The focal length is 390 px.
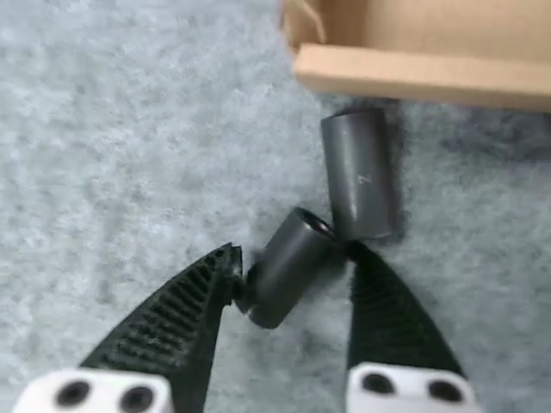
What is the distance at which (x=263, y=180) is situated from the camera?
14.7 centimetres

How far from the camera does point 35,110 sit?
159 mm

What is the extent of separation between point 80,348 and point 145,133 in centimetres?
10.2

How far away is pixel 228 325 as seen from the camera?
0.512 ft

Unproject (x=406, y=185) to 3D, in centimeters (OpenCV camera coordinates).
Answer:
(4.7, -0.5, 13.5)

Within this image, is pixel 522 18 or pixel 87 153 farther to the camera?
pixel 87 153

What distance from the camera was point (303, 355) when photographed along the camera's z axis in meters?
0.15

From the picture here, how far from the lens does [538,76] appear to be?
0.09 m

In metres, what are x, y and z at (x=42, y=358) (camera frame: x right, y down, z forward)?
(-0.105, 0.073, 0.181)

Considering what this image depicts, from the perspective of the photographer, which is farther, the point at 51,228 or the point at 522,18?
the point at 51,228

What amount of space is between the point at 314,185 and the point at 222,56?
5.7 centimetres

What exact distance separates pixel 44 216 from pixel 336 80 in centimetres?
13.4

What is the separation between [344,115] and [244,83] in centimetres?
4.0

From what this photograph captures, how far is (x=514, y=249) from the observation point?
5.19 inches

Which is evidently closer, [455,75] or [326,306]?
[455,75]

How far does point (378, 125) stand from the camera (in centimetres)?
12.5

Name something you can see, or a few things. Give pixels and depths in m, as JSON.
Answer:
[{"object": "cardboard box", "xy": [422, 72], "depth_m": 0.098}]

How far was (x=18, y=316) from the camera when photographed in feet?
0.59
